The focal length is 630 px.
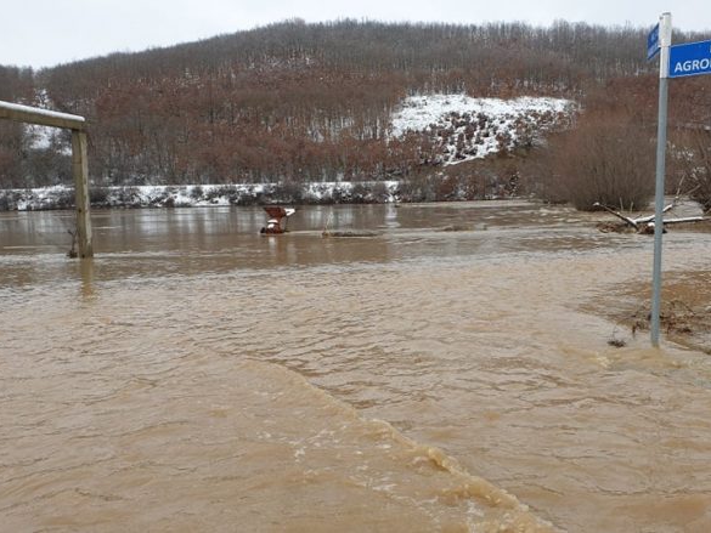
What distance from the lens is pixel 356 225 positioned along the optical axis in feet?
121

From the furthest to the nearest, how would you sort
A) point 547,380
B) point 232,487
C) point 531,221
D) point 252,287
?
point 531,221, point 252,287, point 547,380, point 232,487

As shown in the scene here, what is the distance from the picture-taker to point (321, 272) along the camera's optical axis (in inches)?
561

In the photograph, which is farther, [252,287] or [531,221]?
[531,221]

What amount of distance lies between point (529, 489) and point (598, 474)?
48 cm

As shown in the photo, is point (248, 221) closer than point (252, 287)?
No

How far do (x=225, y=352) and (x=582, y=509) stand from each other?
454 cm

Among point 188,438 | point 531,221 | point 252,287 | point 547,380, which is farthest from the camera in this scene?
point 531,221

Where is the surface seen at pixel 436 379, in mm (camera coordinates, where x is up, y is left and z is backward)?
(-1038, -748, -5741)

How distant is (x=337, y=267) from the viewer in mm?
15164

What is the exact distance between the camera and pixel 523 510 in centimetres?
327

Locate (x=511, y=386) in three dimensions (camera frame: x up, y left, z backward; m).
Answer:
(-1.05, -1.36, -5.44)

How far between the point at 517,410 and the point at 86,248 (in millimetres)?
17089

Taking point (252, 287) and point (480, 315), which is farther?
point (252, 287)

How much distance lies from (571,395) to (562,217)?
34.0 m

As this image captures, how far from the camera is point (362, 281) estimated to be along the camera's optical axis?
12586 millimetres

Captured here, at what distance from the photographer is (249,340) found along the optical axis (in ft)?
24.8

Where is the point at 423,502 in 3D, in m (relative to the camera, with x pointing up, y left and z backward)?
(-1.29, -0.37, -3.42)

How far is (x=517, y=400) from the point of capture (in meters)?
5.07

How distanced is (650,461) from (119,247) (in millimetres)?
23144

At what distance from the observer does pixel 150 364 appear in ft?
21.4

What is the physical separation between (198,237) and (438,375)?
24497mm

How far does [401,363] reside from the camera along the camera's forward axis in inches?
250
